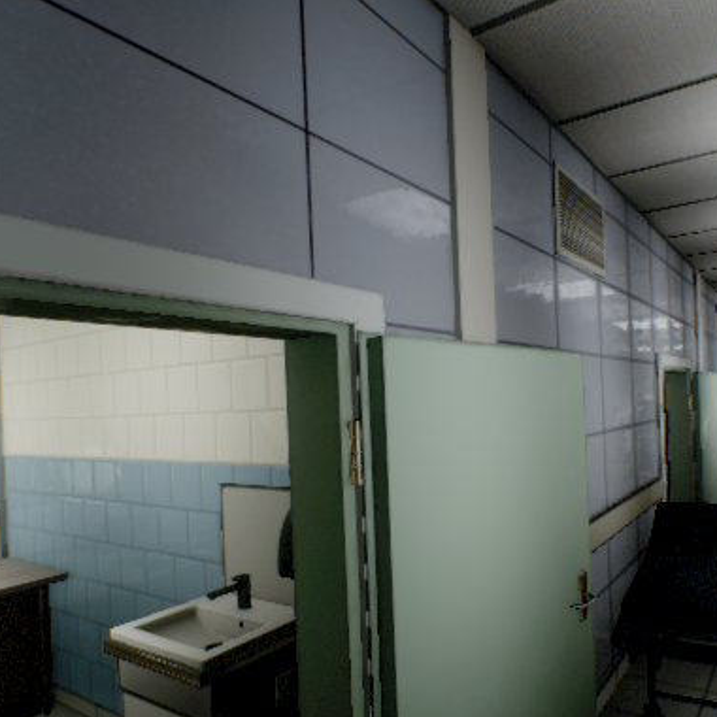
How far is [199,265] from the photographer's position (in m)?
1.31

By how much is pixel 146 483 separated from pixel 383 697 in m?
2.11

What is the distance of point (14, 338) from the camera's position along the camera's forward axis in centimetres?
430

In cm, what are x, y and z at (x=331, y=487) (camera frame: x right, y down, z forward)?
(-7, 37, 169)

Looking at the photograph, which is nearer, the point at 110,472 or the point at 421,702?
the point at 421,702

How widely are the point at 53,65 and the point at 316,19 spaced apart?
848mm

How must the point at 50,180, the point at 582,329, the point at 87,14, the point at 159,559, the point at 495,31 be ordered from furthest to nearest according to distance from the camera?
the point at 582,329 → the point at 159,559 → the point at 495,31 → the point at 87,14 → the point at 50,180

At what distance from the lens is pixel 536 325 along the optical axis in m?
2.95

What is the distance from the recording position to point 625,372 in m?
4.30

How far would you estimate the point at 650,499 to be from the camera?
14.8 ft

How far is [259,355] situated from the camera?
9.27 feet

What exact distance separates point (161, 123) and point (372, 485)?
104 centimetres

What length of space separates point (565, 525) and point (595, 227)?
212cm

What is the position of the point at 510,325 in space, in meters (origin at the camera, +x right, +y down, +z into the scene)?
(0.68, -0.13, 2.69)

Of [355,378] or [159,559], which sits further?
[159,559]

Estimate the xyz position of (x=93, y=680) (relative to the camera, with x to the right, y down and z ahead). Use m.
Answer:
(-1.62, 1.99, 3.62)

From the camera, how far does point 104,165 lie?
1197mm

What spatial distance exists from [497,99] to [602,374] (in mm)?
1922

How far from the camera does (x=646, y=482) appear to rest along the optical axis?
4.67m

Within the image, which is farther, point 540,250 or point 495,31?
point 540,250

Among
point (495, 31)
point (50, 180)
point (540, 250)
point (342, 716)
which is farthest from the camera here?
point (540, 250)

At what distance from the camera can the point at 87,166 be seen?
117cm

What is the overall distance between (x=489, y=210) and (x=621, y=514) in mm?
2412
